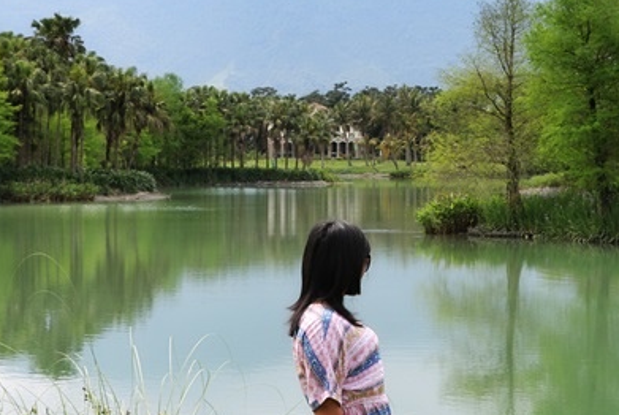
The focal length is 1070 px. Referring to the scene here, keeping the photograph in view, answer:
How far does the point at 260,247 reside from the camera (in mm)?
26992

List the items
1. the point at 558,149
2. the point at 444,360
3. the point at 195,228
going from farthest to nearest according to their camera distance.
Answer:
the point at 195,228, the point at 558,149, the point at 444,360

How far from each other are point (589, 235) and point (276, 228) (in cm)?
1087

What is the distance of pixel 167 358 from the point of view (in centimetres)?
1188

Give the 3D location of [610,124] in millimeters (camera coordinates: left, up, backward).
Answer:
(-7676, 2104, -26748)

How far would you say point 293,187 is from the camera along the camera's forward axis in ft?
259

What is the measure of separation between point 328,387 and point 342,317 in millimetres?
232

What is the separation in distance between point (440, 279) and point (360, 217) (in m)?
18.8

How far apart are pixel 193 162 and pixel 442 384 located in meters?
70.2

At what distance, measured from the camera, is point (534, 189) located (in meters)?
38.8

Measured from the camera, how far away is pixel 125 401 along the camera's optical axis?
951 centimetres

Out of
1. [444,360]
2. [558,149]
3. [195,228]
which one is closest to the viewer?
[444,360]

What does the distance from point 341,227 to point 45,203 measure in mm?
49007

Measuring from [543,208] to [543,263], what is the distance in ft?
18.8

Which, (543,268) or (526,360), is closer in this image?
(526,360)

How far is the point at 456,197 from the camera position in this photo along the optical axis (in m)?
29.1

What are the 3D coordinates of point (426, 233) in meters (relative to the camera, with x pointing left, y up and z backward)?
(-3.28, -0.73, -29.87)

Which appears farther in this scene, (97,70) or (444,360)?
(97,70)

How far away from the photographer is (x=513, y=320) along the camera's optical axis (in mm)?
15912

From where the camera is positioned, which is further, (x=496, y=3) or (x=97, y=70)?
(x=97, y=70)

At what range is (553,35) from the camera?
26.5 meters

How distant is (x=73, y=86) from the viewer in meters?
56.0

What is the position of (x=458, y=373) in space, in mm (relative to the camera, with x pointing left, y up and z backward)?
(-1655, -1830, -11938)
